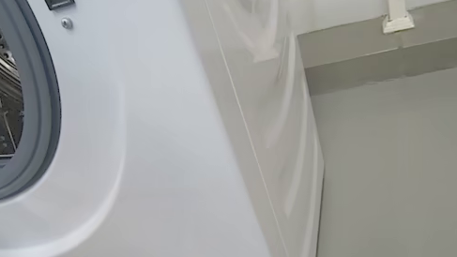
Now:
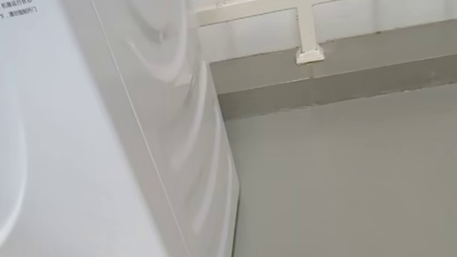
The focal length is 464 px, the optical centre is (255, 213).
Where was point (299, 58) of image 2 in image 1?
[387, 27]
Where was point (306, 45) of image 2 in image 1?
[394, 13]
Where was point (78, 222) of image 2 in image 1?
[175, 203]
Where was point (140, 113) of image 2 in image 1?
[238, 88]
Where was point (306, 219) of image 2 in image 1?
[397, 200]
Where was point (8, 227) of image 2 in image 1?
[107, 207]
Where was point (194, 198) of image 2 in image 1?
[286, 178]
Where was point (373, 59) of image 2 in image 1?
out of view
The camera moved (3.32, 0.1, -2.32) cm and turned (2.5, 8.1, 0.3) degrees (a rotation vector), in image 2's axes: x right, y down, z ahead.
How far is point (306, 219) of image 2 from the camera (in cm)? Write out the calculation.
Match in image 1: (397, 200)
Lens distortion: small
With the camera's turn undone = (397, 200) rotated by (-2.5, -8.1, -0.3) degrees = (328, 220)
Disparity in x = 328 − 306 = 22 px
Pixels from centre = 328 − 255 = 73 px
Depth = (focal length × move right − pixels from centre × move ahead) / disparity = (464 × 3.32 − 73 × (-2.32)) / 22 = (1540.48 − (-169.36)) / 22 = 1709.84 / 22 = 77.7 cm
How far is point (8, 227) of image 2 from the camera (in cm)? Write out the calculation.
Match in image 1: (107, 207)
Lens distortion: small
With the camera's turn undone = (107, 207) rotated by (-2.5, -8.1, -0.3) degrees = (31, 229)
Disparity in x = 31 − 8 = 23 px
Pixels from centre = 31 − 255 = -224 px
Depth = (focal length × move right − pixels from centre × move ahead) / disparity = (464 × 3.32 − (-224) × (-2.32)) / 23 = (1540.48 − 519.68) / 23 = 1020.8 / 23 = 44.4 cm
